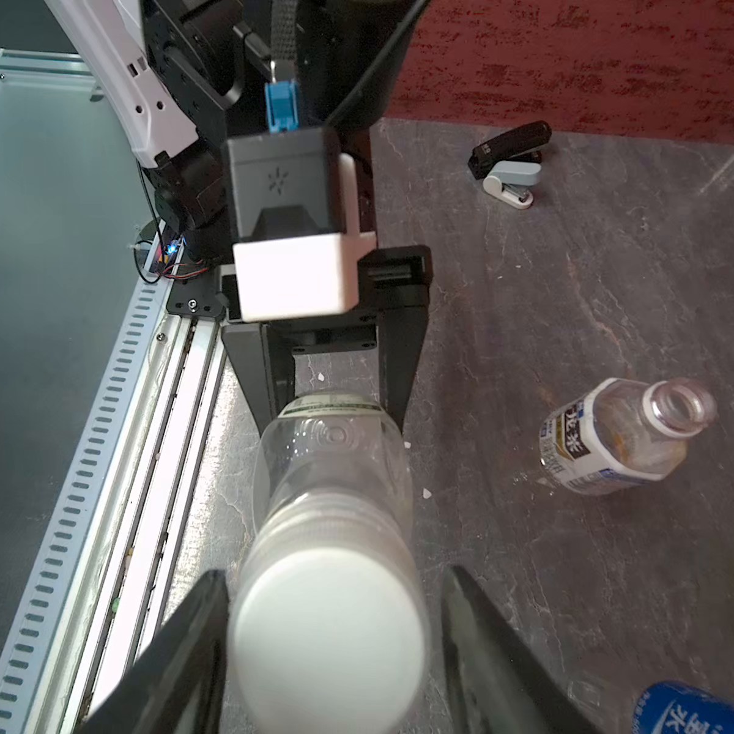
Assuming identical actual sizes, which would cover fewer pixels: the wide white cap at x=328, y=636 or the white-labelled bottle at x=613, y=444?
the white-labelled bottle

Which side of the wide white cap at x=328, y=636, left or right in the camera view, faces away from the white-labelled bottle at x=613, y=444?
left

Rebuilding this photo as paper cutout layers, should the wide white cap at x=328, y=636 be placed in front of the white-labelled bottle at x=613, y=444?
yes

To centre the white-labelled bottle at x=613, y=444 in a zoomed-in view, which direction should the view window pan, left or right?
right

